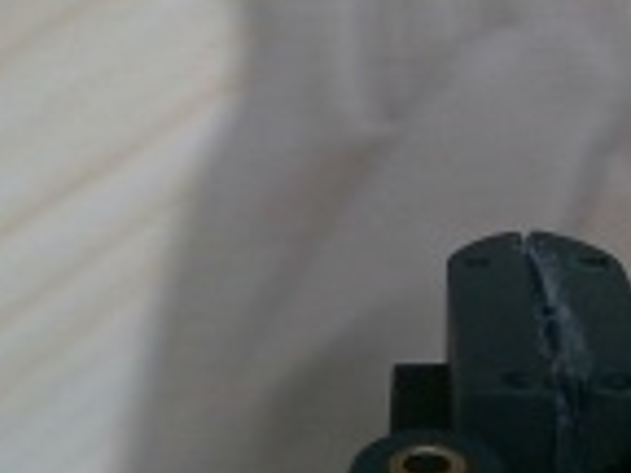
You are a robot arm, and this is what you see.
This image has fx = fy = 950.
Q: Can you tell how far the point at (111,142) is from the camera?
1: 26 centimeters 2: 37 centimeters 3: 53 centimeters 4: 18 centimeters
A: 4
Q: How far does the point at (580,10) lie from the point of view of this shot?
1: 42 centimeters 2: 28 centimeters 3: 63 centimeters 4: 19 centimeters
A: 4
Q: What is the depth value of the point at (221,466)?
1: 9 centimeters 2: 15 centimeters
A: 2
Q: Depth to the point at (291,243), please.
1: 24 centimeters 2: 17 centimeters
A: 2
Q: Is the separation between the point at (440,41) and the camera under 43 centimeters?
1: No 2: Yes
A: 2
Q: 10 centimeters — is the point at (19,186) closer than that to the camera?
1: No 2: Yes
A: 1
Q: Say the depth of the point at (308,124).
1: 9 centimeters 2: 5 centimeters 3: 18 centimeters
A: 3
